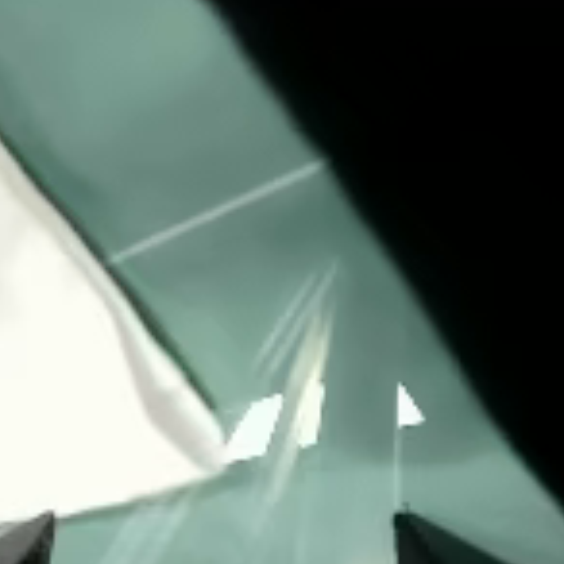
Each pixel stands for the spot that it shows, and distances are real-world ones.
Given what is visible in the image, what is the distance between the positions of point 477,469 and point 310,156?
78 mm

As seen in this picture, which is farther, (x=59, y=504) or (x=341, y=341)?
(x=59, y=504)

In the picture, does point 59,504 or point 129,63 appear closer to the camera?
point 129,63

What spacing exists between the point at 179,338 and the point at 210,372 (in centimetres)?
1.1

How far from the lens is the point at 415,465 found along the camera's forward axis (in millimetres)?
193

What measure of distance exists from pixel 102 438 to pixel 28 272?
53mm

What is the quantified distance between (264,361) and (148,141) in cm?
5.3

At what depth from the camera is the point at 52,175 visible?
180mm

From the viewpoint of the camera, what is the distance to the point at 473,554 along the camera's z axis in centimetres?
16.7

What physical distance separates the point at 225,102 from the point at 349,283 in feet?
0.135

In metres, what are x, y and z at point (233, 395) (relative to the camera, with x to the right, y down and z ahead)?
(-0.011, 0.026, 0.200)

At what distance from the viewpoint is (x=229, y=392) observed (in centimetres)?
19.9

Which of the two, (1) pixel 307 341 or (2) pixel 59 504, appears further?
(2) pixel 59 504

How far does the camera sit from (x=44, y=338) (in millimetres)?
208

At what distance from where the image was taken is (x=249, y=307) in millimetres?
182

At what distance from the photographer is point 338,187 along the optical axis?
15.9cm

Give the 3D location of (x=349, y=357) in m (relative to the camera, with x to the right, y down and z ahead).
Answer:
(0.014, 0.015, 0.181)

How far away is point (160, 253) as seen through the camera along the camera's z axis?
18.2cm

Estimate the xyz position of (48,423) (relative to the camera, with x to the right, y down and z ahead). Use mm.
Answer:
(-62, 37, 229)

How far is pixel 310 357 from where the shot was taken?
7.27 inches

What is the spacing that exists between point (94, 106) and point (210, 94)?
2.4 centimetres
